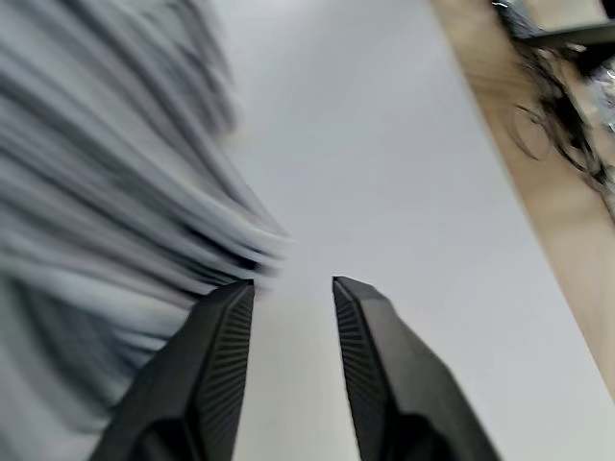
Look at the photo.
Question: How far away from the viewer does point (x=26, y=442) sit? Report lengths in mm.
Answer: Roughly 87 millimetres.

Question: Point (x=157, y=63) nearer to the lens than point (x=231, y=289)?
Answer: Nope.

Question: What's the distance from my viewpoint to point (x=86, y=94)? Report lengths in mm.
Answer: The depth is 99 millimetres.

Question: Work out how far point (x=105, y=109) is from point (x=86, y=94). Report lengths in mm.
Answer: Best guess: 7 millimetres.

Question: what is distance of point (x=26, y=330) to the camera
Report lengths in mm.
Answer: Maybe 87 millimetres.

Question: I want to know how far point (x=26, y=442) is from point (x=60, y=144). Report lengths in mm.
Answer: approx 95 millimetres

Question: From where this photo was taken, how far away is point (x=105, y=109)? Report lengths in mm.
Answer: About 101 millimetres.

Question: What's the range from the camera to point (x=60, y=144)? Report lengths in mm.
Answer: 97 millimetres, roughly.

